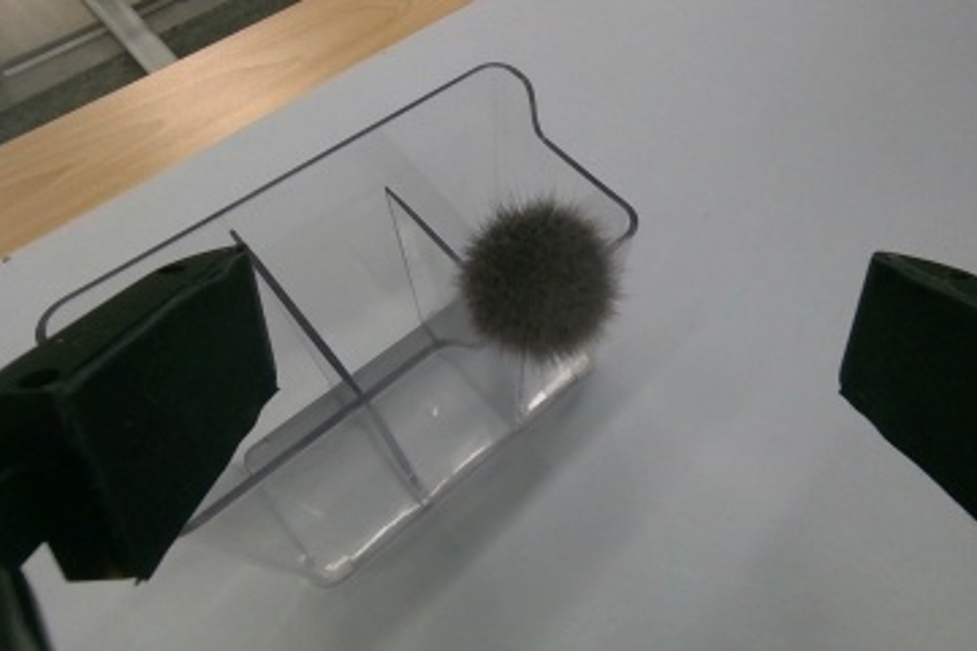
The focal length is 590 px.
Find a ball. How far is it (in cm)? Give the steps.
Location: (538, 278)
Edge pixels: (473, 240), (609, 318)
Apparent span = sqrt((609 - 473)^2 + (318 - 240)^2) = 157 px
Real span: about 2.6 cm
Depth = focal length * real span / apparent span = 590 * 2.6 / 157 = 9.8 cm
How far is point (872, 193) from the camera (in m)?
0.272
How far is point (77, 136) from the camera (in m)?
0.314
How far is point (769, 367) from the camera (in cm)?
22.9
